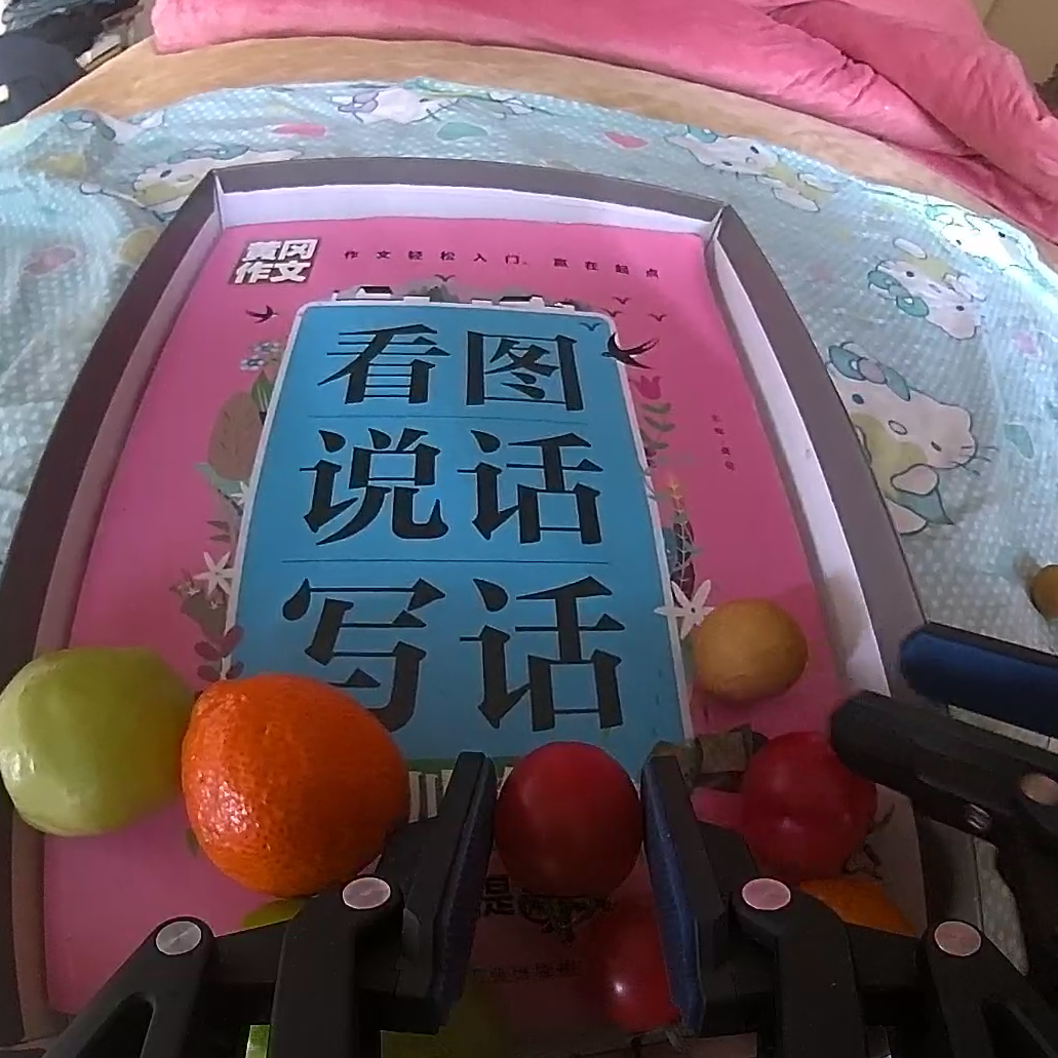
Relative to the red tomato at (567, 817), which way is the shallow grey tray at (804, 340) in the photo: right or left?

right

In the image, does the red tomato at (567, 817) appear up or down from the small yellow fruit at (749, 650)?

down

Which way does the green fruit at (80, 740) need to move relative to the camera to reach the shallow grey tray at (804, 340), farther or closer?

farther

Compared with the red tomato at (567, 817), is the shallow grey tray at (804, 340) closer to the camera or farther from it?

farther

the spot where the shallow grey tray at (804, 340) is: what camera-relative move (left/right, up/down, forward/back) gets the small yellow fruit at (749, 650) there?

right by 38 mm, up by 103 mm, forward by 49 mm

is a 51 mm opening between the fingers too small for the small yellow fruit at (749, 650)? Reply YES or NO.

NO

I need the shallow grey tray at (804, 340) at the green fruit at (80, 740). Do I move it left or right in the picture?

left

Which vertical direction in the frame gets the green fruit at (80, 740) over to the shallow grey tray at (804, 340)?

up

